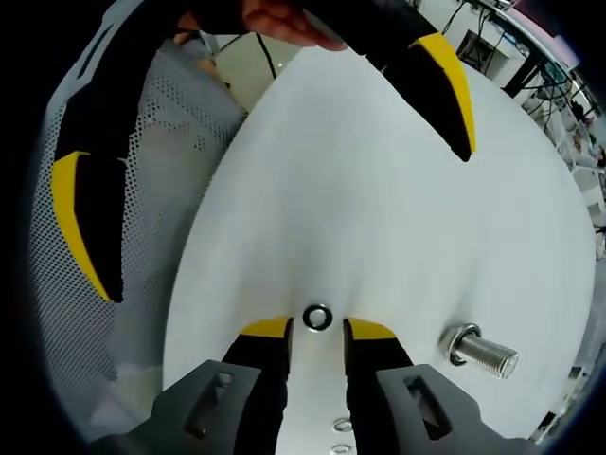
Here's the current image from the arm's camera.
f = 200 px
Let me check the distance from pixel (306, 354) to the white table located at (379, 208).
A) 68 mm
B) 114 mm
B
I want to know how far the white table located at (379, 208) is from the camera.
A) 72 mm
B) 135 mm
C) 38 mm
B
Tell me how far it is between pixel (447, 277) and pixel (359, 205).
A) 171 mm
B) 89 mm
B
